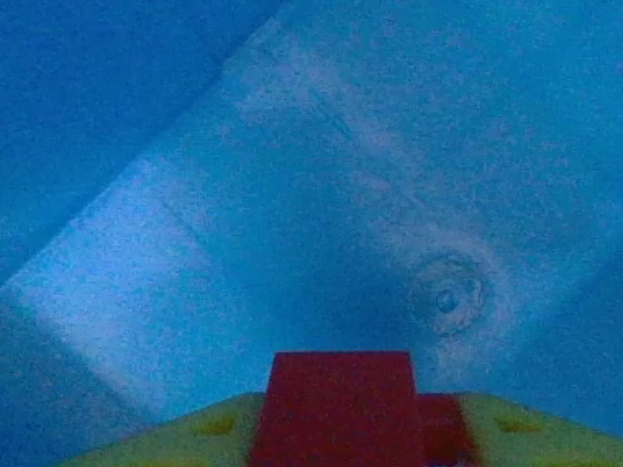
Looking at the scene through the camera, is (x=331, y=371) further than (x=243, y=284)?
No

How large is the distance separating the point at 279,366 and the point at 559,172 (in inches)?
2.91

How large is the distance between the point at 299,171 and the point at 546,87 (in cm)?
5.3

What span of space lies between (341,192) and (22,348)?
0.219 ft

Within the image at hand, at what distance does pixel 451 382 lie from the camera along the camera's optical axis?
0.133m

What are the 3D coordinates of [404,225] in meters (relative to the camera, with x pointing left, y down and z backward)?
(-0.019, -0.002, -0.128)

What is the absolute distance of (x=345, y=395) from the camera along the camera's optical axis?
0.085 meters

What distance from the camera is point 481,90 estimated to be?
0.126 metres

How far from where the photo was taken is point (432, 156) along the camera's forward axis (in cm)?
12.7

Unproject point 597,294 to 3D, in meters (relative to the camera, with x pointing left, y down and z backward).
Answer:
(-0.060, 0.013, -0.133)

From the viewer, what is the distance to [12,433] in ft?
0.416

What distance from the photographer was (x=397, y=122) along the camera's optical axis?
0.126 m

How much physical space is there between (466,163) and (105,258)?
0.239 ft

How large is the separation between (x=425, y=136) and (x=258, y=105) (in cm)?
3.4

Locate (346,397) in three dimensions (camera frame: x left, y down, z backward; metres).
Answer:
(-0.005, 0.021, -0.085)

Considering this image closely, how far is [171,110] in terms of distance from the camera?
0.392 feet

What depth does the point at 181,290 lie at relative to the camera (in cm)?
12.6

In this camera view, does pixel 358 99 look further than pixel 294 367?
Yes

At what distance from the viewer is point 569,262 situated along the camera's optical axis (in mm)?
132

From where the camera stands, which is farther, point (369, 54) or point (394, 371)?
point (369, 54)

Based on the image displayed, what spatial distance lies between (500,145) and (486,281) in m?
0.028
